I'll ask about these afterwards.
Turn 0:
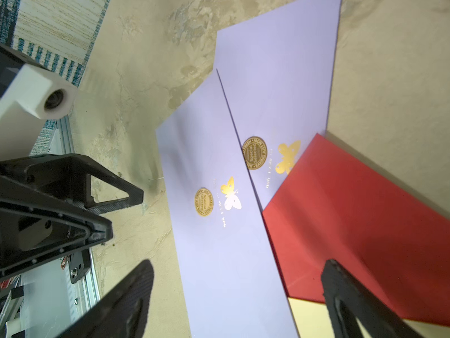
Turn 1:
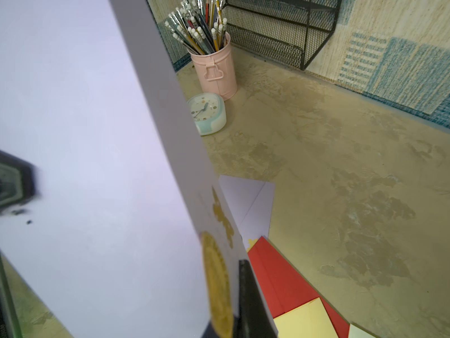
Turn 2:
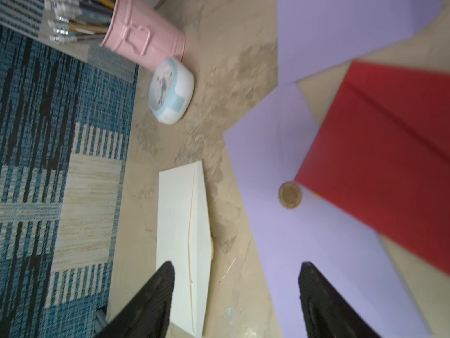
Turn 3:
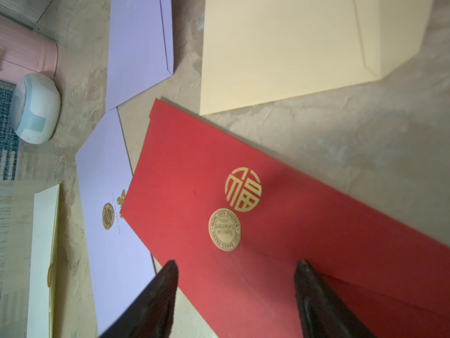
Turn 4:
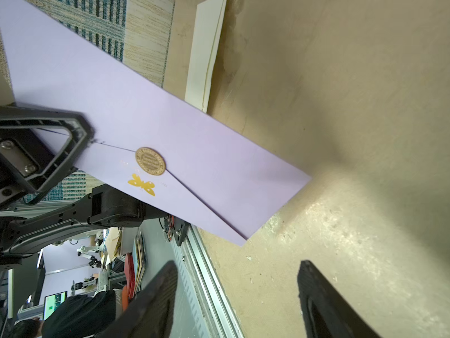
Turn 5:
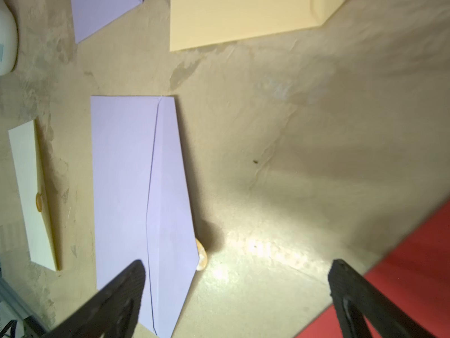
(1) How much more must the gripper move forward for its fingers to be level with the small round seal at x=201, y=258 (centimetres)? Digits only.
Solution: 4.8
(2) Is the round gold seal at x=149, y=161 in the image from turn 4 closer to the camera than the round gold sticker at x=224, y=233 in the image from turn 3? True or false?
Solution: false
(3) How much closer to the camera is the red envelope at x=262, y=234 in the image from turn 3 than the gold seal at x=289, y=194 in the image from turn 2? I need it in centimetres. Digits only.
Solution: 7.9
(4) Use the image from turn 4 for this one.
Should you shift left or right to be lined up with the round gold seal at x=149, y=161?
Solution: left
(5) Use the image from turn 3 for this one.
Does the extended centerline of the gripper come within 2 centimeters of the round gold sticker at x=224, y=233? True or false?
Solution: true
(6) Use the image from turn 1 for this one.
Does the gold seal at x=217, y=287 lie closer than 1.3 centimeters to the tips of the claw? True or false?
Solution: false
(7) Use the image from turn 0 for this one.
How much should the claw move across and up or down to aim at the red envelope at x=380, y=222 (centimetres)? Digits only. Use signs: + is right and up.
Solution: +7.8, +1.6
